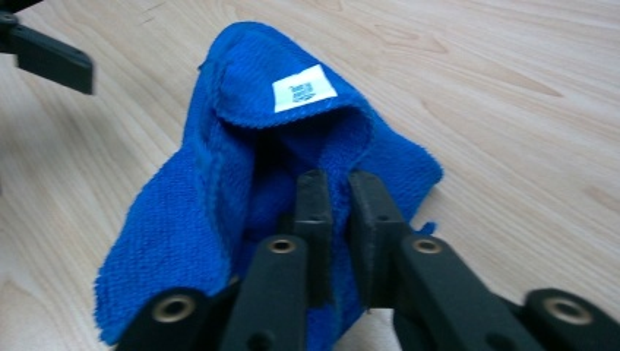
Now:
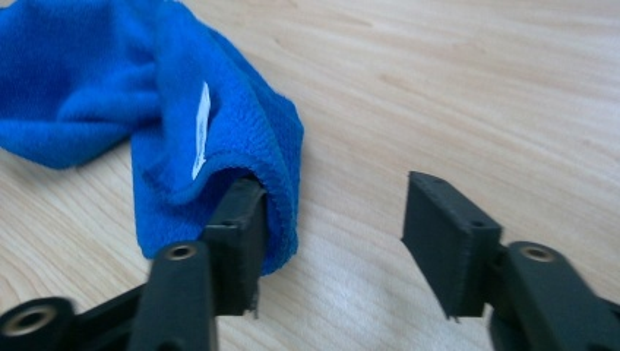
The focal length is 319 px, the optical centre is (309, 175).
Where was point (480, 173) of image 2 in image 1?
out of view
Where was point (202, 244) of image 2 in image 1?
on the gripper
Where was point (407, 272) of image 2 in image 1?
out of view
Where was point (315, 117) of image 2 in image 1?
[488, 245]
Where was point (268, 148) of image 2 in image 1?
moved
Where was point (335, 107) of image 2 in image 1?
[519, 232]
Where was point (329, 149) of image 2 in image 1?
hidden
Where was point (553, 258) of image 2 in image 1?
on the gripper
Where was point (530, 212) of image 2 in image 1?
out of view
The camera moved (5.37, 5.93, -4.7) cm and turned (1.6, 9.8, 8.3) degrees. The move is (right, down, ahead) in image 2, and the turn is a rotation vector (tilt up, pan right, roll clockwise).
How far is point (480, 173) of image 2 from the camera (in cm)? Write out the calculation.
Match in image 1: out of view, so can't triangulate
Estimated depth ≈ 16.1 cm
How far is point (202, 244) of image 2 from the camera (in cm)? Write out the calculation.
Match in image 1: it moves with the camera, so can't triangulate
Estimated depth ≈ 6.8 cm
